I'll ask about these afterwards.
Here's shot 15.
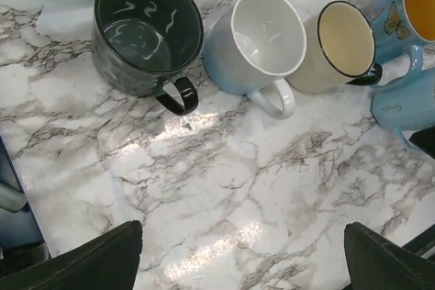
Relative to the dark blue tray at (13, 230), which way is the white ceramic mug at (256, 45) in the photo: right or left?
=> right
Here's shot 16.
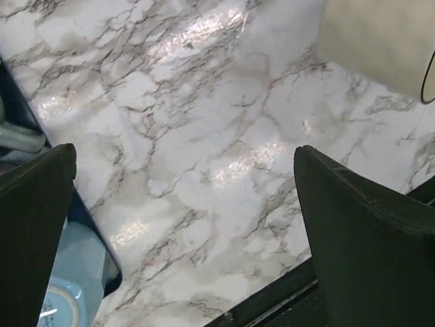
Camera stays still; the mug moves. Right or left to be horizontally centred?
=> left
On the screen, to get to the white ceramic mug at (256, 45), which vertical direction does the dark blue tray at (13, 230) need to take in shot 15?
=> up
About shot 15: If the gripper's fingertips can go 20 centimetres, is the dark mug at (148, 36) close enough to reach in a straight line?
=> no
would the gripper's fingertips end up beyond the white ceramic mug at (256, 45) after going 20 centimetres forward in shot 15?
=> no
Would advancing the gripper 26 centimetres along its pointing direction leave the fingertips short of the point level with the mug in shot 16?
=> no
